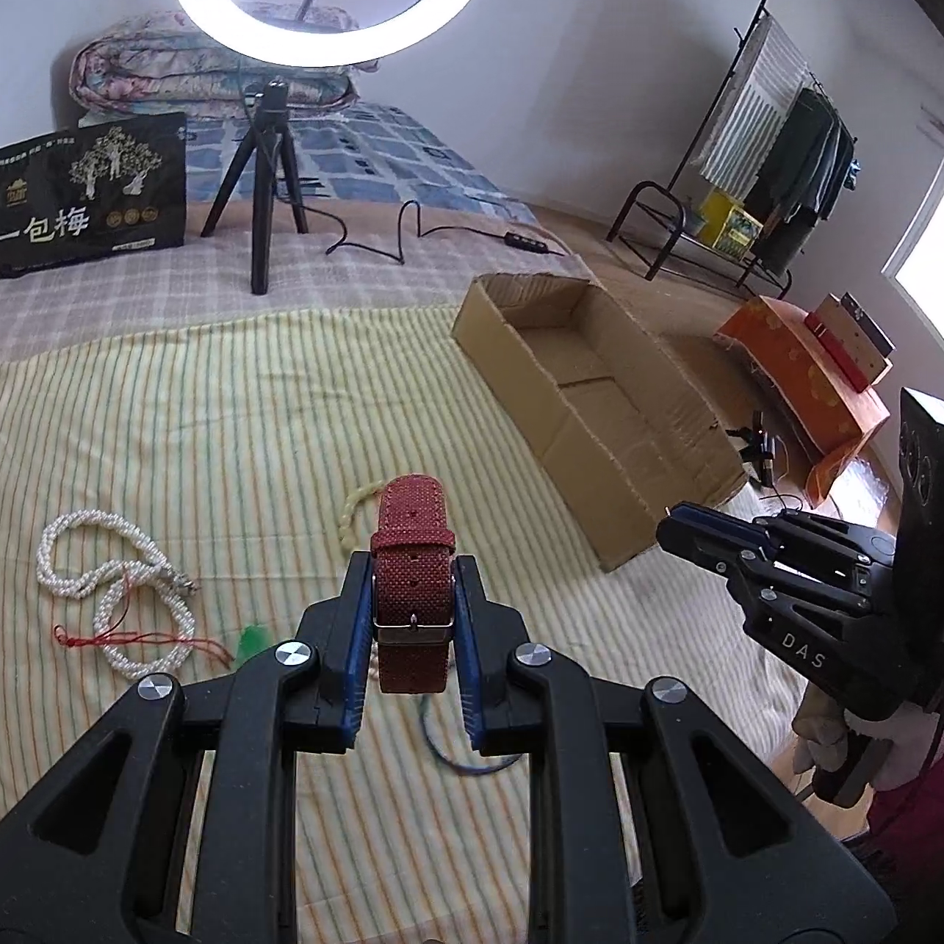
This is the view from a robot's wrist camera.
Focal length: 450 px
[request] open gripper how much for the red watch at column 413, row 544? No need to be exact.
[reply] 2cm
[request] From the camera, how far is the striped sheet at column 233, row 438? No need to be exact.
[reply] 28cm
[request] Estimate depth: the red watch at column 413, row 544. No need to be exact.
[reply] 11cm
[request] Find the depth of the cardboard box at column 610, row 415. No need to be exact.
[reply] 39cm
